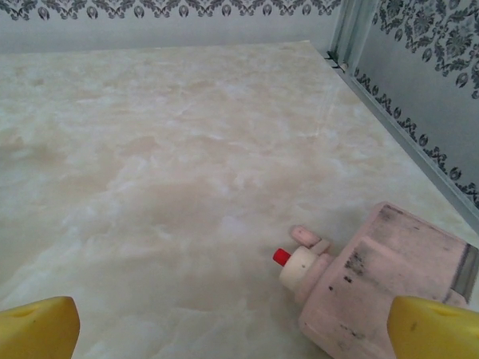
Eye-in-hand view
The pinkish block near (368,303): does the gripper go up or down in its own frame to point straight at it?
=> Down.
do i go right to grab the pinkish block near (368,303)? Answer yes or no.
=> Yes.
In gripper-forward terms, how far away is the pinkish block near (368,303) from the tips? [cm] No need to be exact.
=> 4 cm.
